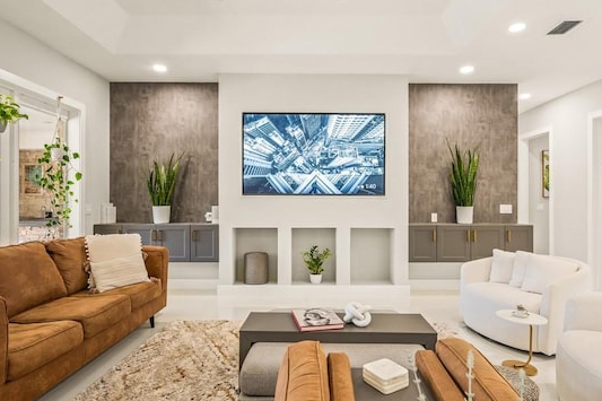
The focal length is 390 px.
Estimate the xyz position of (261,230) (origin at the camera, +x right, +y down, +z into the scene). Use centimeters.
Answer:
(-52, 41, 527)

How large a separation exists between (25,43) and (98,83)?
135 cm

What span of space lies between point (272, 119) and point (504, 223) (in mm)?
3463

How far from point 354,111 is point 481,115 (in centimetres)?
187

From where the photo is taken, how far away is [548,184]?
6.65 metres

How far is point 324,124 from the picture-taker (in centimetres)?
496

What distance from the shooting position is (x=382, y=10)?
4.18 meters

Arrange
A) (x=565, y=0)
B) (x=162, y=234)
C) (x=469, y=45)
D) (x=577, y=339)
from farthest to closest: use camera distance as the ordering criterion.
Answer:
(x=162, y=234)
(x=469, y=45)
(x=565, y=0)
(x=577, y=339)

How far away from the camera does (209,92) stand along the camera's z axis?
551cm

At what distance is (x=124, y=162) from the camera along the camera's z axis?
5.50 meters

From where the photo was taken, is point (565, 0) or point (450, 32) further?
point (450, 32)

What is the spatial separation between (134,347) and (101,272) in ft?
2.19

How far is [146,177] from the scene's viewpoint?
5.50m

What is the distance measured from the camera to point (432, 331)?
2.33 meters

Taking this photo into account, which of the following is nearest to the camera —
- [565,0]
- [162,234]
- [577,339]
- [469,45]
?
[577,339]

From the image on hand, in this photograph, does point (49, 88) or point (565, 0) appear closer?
point (565, 0)

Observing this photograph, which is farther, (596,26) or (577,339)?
(596,26)

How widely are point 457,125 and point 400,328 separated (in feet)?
12.6

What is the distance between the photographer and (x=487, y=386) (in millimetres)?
1089

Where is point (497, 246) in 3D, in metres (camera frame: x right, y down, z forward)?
(2.59, 0.61, 5.11)

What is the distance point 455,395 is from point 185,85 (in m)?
5.28

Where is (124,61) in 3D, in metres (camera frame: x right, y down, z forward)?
(-2.06, -1.63, 4.65)

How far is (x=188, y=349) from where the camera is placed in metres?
3.13
